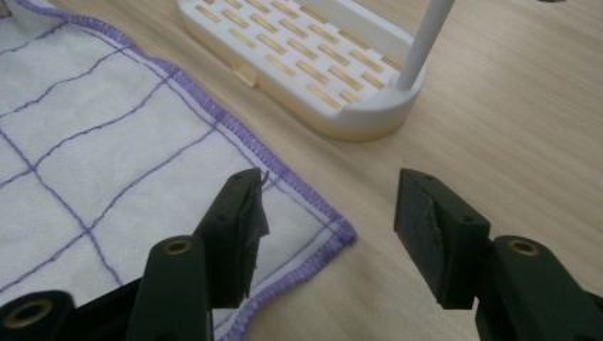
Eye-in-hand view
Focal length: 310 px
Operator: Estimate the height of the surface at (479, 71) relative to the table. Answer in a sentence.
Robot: Its height is 0 millimetres.
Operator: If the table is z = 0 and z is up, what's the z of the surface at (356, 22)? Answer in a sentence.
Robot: It's 20 millimetres up.
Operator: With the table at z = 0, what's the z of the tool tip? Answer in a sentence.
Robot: The tips are 36 millimetres up.
